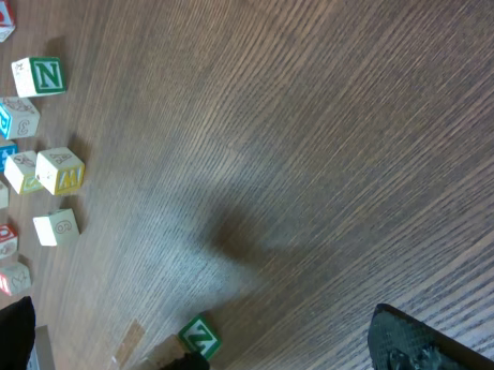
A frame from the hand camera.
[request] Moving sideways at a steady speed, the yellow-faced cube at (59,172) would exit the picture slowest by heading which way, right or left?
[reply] Right
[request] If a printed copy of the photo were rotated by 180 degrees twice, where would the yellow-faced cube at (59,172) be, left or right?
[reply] Left
